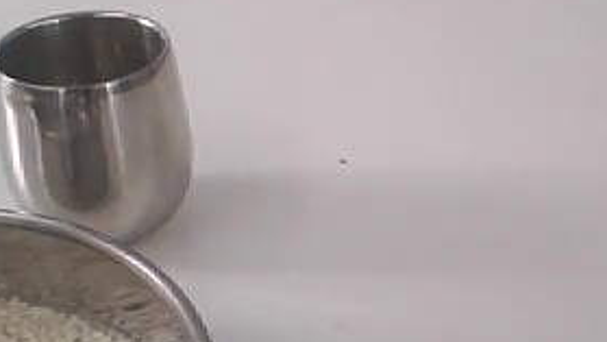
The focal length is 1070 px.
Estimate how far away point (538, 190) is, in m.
0.46
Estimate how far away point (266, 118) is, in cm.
52.1
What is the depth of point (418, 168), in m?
0.48
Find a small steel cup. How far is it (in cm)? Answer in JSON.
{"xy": [72, 105], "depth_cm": 38.8}
